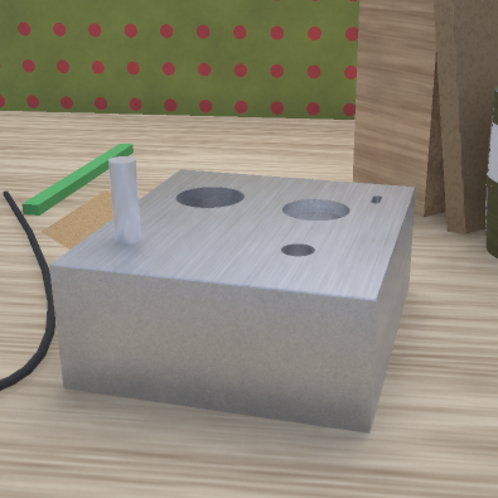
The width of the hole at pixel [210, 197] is 3.4 cm.
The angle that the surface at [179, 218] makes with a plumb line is 90 deg.
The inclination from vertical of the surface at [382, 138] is 0 deg.
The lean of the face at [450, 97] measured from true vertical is 0 deg.
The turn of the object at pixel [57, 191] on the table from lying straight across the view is 76 deg.
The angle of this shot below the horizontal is 21 deg.
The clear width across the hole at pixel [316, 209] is 3.2 cm.
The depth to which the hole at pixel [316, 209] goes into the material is 0.7 cm.
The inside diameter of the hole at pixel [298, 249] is 1.4 cm.
